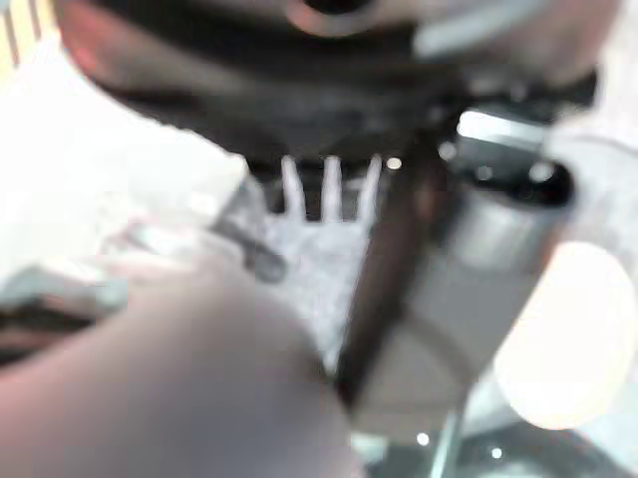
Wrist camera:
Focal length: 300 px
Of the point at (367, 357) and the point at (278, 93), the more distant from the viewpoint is the point at (367, 357).
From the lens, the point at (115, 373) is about 66 millimeters away.
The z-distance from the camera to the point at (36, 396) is 59 millimeters.
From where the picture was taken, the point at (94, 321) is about 93 millimeters away.
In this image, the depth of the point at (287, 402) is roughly 80 millimeters.
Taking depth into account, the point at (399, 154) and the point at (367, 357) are 51 millimeters apart.
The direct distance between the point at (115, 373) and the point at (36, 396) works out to 14 millimeters.
